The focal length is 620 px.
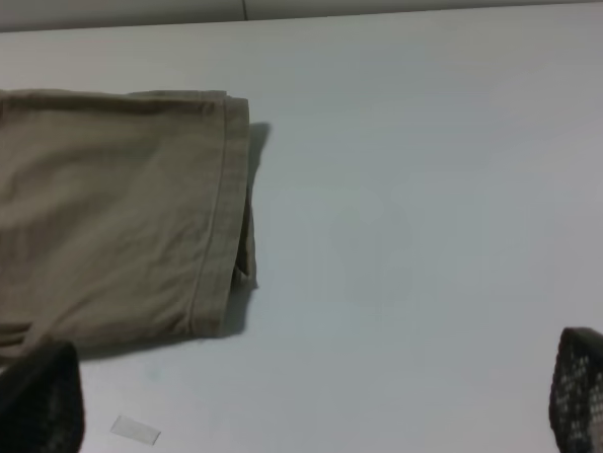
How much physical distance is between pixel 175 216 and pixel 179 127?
4.21 inches

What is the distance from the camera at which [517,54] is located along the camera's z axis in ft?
2.030

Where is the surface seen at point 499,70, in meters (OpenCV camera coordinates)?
(0.196, -0.155, 0.603)

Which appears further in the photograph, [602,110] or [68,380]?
[602,110]

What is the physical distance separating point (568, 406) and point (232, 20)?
65.7 centimetres

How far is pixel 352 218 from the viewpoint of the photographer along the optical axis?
1.605ft

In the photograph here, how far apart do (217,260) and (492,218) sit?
21.8 centimetres

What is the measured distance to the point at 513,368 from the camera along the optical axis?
1.310 feet

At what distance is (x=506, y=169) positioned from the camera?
515mm

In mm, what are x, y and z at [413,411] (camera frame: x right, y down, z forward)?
(71, 117, 384)

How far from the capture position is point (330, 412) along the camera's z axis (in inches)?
15.23

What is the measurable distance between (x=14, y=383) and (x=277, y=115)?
0.505 metres

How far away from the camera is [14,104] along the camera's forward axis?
54.9 centimetres

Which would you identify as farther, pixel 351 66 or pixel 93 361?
pixel 351 66

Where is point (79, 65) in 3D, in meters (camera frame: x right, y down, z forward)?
(-0.234, -0.171, 0.642)

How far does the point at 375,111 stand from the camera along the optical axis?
57.2 centimetres

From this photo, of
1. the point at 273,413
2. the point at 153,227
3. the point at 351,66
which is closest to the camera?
the point at 273,413

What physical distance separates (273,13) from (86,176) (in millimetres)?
306

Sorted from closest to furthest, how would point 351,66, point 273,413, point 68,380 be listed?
point 68,380
point 273,413
point 351,66

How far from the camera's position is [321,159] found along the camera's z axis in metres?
0.535

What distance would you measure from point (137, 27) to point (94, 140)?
0.694ft

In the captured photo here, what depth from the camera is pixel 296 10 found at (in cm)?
68.6

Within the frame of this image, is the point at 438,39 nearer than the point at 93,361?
No
